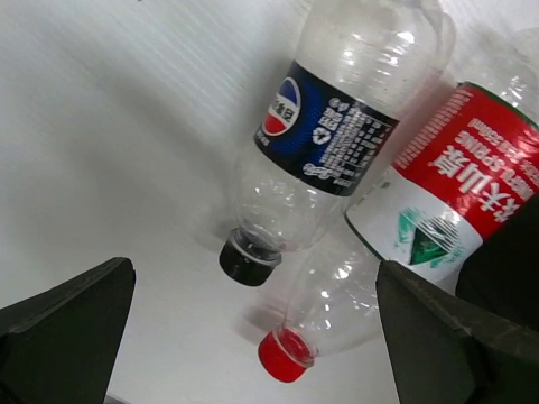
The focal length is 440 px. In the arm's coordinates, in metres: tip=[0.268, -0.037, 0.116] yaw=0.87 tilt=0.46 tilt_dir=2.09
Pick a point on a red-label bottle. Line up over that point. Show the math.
Red-label bottle: at (456, 187)
Spot straight below the gripper: (233, 189)
Offset right in the picture ≈ 0.098 m
Offset up in the picture ≈ 0.006 m
Picture right, in the arm's axes = (cos(yaw), sin(yaw)) = (cos(0.87), sin(0.87)) = (0.645, 0.764)
Picture up, in the arm's axes = (-sin(yaw), cos(yaw)) = (-0.764, 0.645)
Move = offset right × picture right + offset up × picture up = 0.098 × (0.645, 0.764) + 0.006 × (-0.764, 0.645) = (0.059, 0.079) m
New position = tip + move = (0.268, -0.037) + (0.059, 0.079) = (0.327, 0.042) m
Length of the move = √(0.059² + 0.079²) = 0.099 m
Lined up already (within 0.02 m)? 0.099 ≥ 0.02, so no
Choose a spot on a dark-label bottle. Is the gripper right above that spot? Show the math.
Dark-label bottle: at (327, 137)
Spot straight below the gripper: (233, 189)
Offset right in the picture ≈ 0.038 m
Offset up in the picture ≈ 0.031 m
Picture right, in the arm's axes = (cos(yaw), sin(yaw)) = (cos(0.87), sin(0.87)) = (0.645, 0.764)
Picture up, in the arm's axes = (-sin(yaw), cos(yaw)) = (-0.764, 0.645)
Move = offset right × picture right + offset up × picture up = 0.038 × (0.645, 0.764) + 0.031 × (-0.764, 0.645) = (0.001, 0.049) m
New position = tip + move = (0.268, -0.037) + (0.001, 0.049) = (0.269, 0.012) m
Length of the move = √(0.001² + 0.049²) = 0.049 m
Lined up (within 0.02 m)? 0.049 ≥ 0.02, so no
